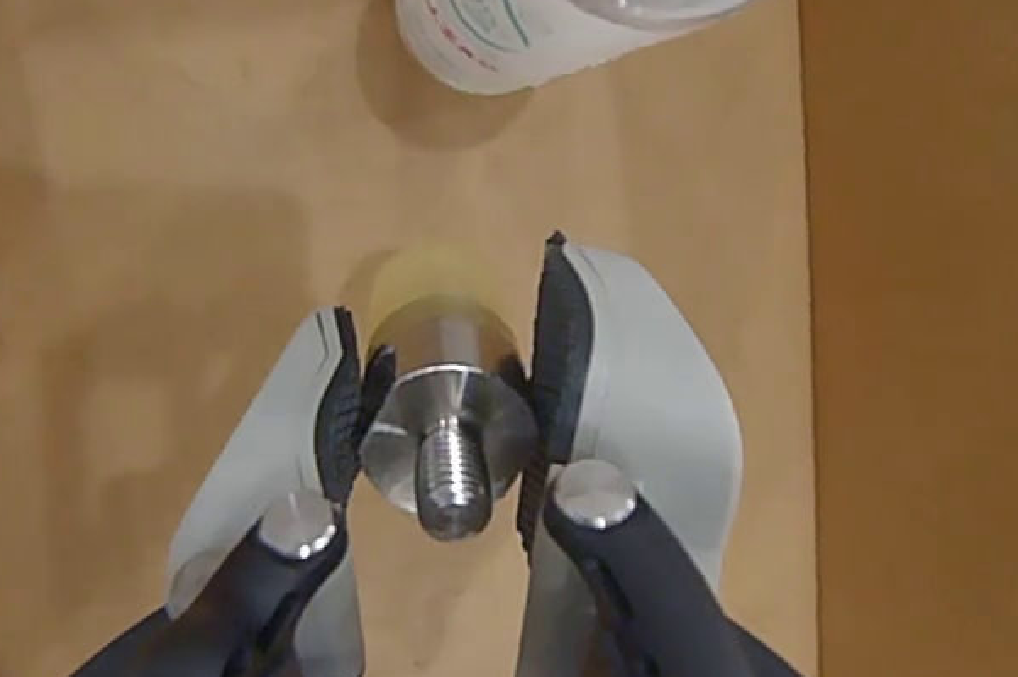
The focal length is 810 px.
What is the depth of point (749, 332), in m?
0.205
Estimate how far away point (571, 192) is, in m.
0.189
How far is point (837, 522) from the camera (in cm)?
21.3
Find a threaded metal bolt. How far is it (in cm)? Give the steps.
Pixel: (454, 503)
Opposite edges: (448, 417), (456, 540)
Span in pixels = sqrt((456 - 448)^2 + (540 - 417)^2) = 123 px
Actual span ≈ 1.6 cm
Depth = focal length * actual span / span in pixels = 810 * 1.6 / 123 = 10.5 cm
